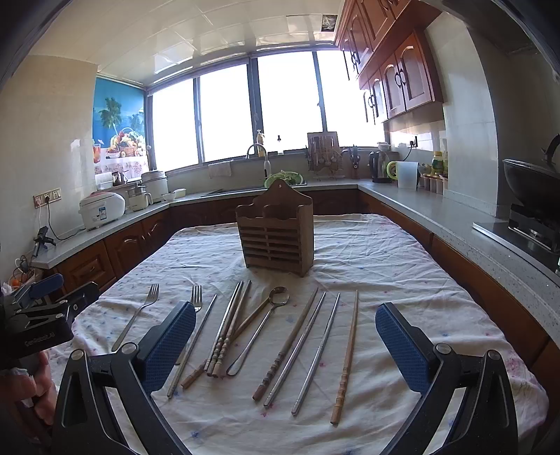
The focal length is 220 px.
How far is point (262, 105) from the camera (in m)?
1.891
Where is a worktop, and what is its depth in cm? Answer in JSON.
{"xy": [403, 252], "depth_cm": 45.3}
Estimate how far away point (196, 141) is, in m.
2.050
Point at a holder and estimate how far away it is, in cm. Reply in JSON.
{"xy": [277, 235], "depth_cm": 41.7}
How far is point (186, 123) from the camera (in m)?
1.985
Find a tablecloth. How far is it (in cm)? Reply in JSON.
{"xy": [385, 280], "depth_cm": 36.7}
